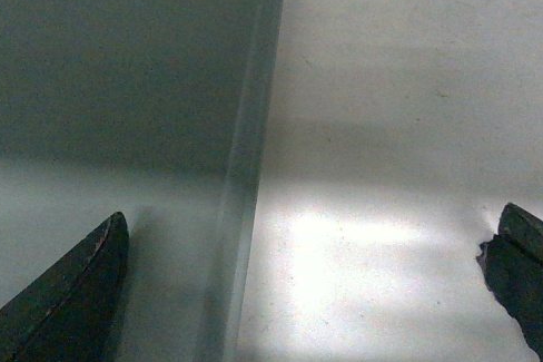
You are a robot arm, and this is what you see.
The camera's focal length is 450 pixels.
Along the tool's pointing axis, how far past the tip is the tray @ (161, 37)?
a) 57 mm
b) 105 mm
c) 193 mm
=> a
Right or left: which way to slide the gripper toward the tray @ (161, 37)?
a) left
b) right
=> a
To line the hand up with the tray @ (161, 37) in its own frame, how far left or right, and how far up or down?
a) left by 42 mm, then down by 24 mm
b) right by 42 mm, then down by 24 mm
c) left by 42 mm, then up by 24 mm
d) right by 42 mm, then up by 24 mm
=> c
